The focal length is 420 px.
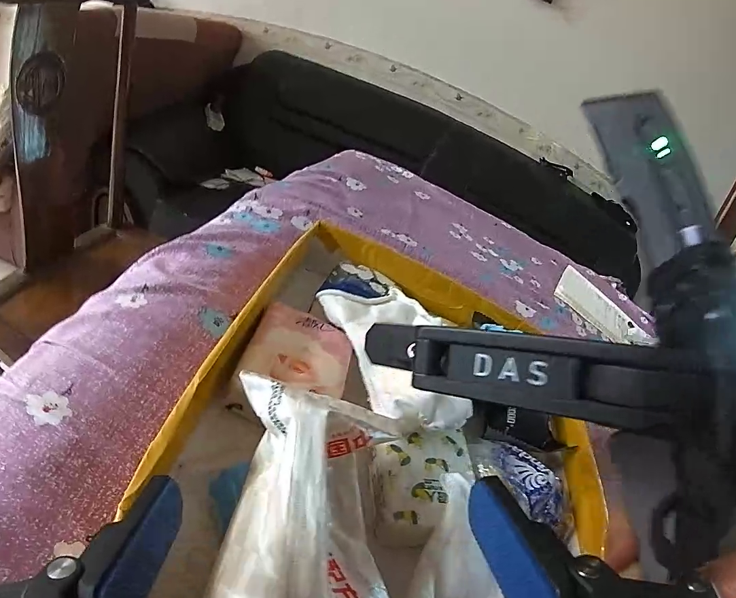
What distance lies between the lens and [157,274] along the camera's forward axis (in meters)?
0.252

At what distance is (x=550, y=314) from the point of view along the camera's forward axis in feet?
1.680

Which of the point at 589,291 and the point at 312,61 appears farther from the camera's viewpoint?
the point at 312,61

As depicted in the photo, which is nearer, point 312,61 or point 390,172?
point 390,172

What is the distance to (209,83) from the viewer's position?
1.448 metres

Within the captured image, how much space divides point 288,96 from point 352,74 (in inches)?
12.95

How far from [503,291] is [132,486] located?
1.499 feet

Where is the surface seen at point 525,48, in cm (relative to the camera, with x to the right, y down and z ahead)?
(69.1, -109.8, 147.5)

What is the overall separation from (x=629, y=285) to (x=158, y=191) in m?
1.856

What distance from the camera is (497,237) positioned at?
0.684m

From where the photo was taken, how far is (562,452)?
0.831 feet

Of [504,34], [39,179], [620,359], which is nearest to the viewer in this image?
[620,359]

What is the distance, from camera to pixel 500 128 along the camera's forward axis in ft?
5.406

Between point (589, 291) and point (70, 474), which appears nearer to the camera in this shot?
point (70, 474)

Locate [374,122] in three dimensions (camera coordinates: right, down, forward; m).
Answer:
(0.038, -0.688, 1.523)

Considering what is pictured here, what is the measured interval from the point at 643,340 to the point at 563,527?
1.730ft

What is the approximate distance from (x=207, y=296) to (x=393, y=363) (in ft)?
0.462

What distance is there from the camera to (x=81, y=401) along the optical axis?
155 mm

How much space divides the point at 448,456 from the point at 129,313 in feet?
0.638

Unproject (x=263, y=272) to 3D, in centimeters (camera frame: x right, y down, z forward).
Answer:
(-7.6, -2.0, 29.9)

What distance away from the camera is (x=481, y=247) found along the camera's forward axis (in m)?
0.611

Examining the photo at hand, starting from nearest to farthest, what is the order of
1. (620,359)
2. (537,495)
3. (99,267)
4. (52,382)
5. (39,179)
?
(620,359), (52,382), (537,495), (39,179), (99,267)

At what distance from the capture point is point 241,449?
6.99 inches
